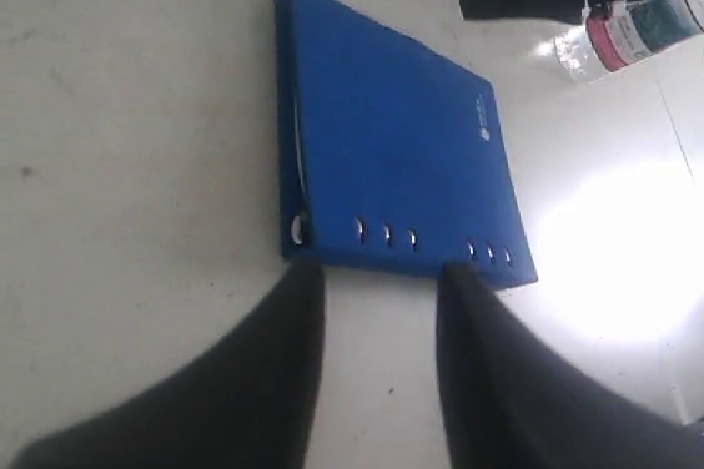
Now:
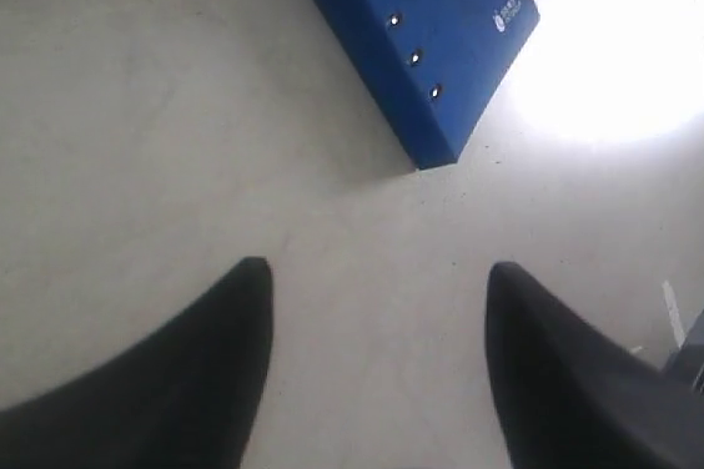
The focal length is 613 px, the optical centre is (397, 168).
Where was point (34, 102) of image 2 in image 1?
[210, 37]
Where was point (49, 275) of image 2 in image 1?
[203, 124]
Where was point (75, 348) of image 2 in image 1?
[210, 169]
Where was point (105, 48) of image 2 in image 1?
[249, 25]
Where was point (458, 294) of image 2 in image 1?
hidden
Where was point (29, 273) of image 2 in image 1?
[193, 119]
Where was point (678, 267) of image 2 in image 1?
[675, 352]
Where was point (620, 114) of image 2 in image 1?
[612, 204]
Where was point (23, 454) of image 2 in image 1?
on the gripper
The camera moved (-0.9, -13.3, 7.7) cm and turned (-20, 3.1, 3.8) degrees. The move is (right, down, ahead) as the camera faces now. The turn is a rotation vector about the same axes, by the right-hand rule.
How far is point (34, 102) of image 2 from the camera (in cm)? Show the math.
In image 1: (210, 37)
Lens distortion: small
With the camera's turn undone = (210, 37) rotated by (20, -3.1, -3.8) degrees = (124, -204)
Shift in y = -204 − 102 = -306 px
Pixels from centre = -204 − 168 = -372 px
Depth = (focal length × move down − pixels from centre × move ahead) ÷ shift = (613 × (-13.3) − (-372) × 7.7) ÷ (-306) = (-8152.9 − (-2864.4)) ÷ (-306) = -5288.5 ÷ (-306) = 17.3 cm
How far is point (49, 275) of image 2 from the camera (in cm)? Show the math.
In image 1: (203, 124)
Lens distortion: small
With the camera's turn undone = (203, 124) rotated by (20, -3.1, -3.8) degrees = (136, -93)
Shift in y = -93 − 275 = -368 px
Pixels from centre = -93 − 168 = -261 px
Depth = (focal length × move down − pixels from centre × move ahead) ÷ shift = (613 × (-13.3) − (-261) × 7.7) ÷ (-368) = (-8152.9 − (-2009.7)) ÷ (-368) = -6143.2 ÷ (-368) = 16.7 cm
